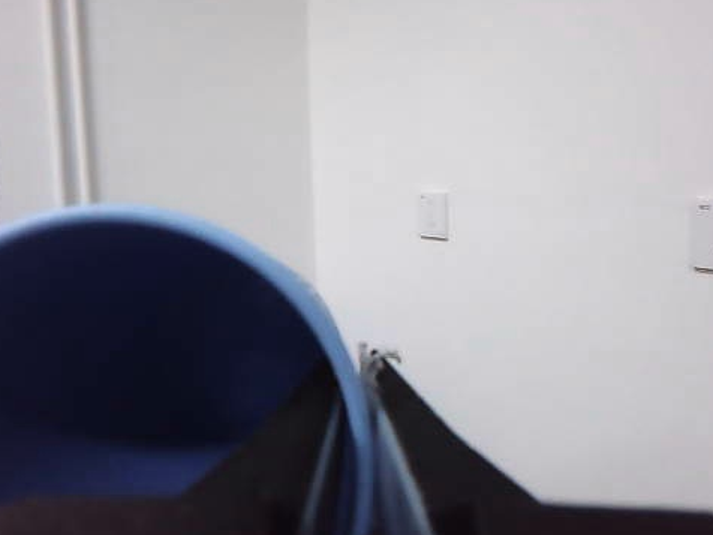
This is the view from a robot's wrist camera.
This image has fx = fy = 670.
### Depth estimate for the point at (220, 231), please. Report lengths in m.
about 0.112 meters

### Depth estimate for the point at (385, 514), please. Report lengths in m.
about 0.098 meters

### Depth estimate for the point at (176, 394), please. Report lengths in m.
about 0.173 meters

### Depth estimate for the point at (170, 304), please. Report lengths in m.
about 0.158 meters

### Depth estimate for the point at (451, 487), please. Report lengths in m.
about 0.083 meters

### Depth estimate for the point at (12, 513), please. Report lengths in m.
about 0.057 meters

